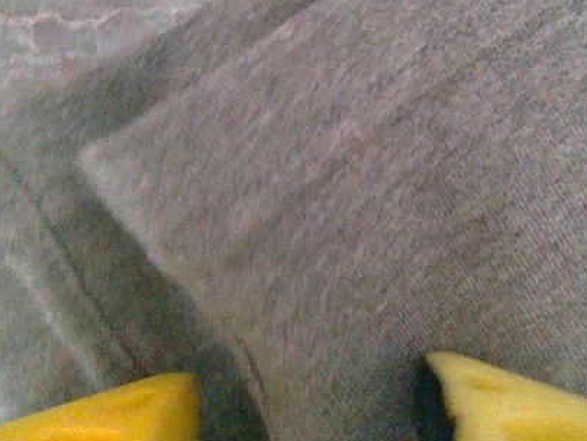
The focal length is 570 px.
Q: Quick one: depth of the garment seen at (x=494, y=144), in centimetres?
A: about 9.9 cm
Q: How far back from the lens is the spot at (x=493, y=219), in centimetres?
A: about 10.2 cm
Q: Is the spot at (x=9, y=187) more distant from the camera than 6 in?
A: no
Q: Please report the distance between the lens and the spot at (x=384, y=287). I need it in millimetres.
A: about 106 mm
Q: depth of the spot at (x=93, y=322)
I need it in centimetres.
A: about 11.1 cm
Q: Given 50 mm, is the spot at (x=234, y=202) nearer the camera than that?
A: no
